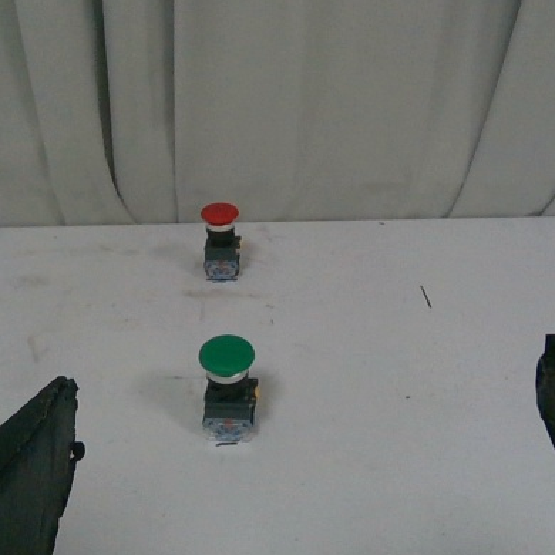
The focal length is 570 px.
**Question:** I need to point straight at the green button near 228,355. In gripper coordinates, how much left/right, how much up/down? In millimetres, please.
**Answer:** Left by 16 mm and down by 184 mm

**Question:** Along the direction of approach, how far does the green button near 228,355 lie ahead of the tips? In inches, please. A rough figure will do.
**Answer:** About 9 in

